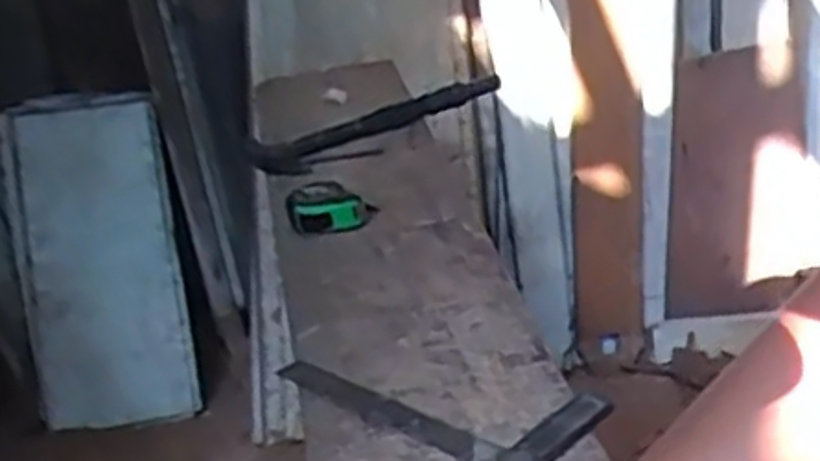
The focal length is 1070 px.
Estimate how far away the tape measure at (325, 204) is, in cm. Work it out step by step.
Edge pixels: (287, 215), (376, 208)
Physical size ≈ 9.1 cm
Size in pixels = √((376 - 287)² + (215 - 208)²) = 89 px
Depth = focal length × physical size / size in pixels = 1070 × 9.1 / 89 = 109.4 cm
